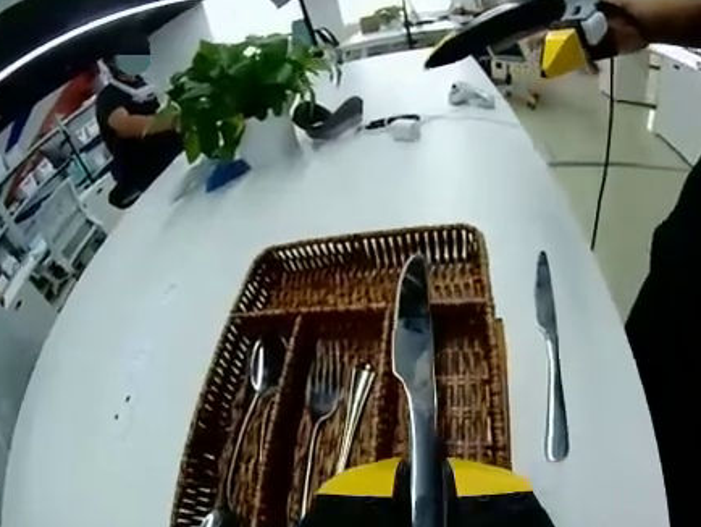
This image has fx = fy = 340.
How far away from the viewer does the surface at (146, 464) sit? The depth is 11.5 in.
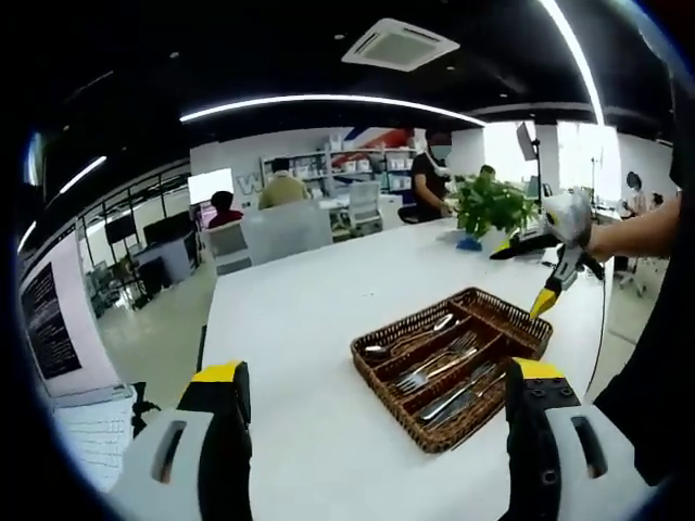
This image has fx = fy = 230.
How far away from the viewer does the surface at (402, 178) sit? The depth is 193.4 in.
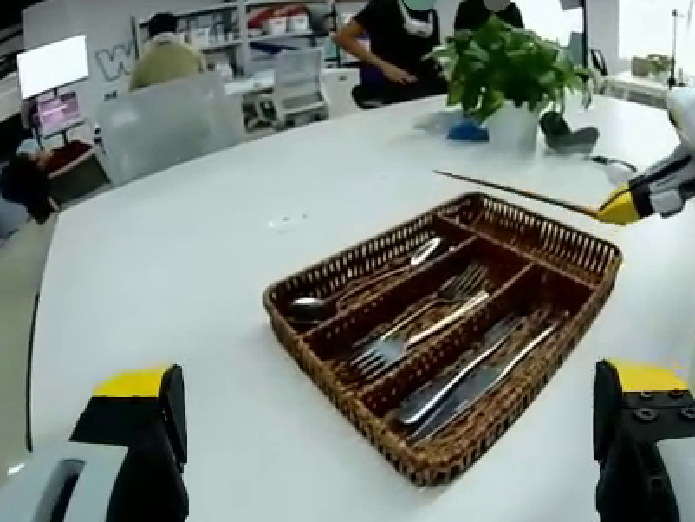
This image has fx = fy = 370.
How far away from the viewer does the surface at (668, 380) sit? The depth is 2.5 in.
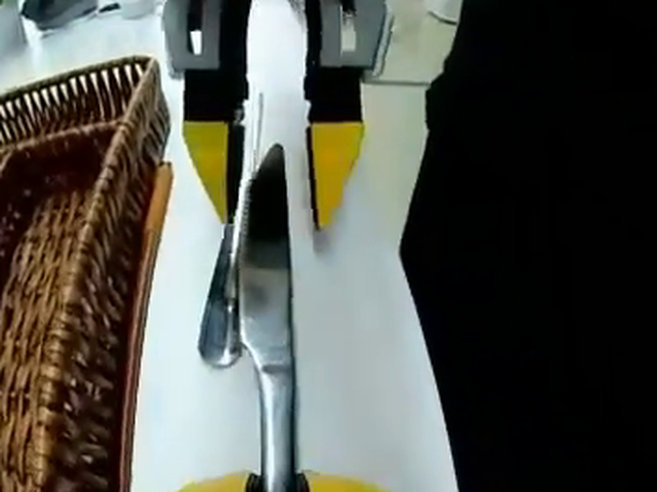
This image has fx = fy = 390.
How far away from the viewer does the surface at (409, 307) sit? The depth is 7.2 in.
